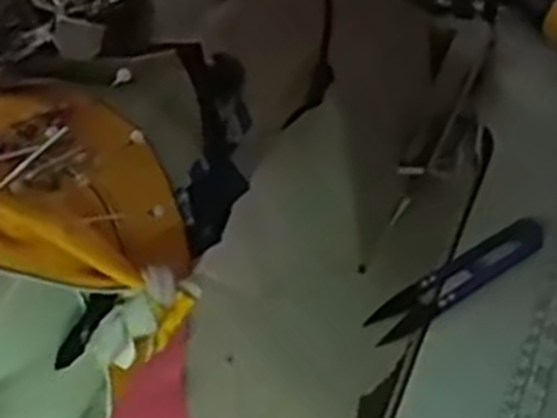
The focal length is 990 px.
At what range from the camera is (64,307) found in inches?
10.51

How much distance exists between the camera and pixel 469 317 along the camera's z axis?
482 millimetres

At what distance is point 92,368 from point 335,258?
0.247 m

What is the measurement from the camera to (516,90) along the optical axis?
57.5 centimetres

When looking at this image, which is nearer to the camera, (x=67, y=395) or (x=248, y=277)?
(x=67, y=395)

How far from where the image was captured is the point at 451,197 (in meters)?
0.538

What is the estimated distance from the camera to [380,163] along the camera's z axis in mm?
459

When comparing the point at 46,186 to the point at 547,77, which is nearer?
the point at 46,186

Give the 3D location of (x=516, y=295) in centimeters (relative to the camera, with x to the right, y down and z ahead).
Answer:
(11.9, 4.3, 48.7)

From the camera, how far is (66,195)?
268 millimetres

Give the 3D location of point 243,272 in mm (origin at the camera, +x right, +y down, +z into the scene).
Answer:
(-18, 33, 517)

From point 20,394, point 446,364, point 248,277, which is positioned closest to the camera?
point 20,394

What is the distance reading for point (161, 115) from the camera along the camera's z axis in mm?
300

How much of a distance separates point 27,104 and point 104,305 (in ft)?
0.213

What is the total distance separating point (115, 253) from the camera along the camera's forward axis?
27.2cm

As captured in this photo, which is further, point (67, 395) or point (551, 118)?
point (551, 118)

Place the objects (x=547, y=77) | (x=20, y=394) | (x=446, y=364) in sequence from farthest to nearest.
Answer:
(x=547, y=77)
(x=446, y=364)
(x=20, y=394)

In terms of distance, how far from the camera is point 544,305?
481mm

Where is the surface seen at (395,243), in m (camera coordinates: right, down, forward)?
(0.061, 0.018, 0.512)

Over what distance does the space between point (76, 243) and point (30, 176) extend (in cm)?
2.6

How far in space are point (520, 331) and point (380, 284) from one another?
75 millimetres

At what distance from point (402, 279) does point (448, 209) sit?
0.178 ft
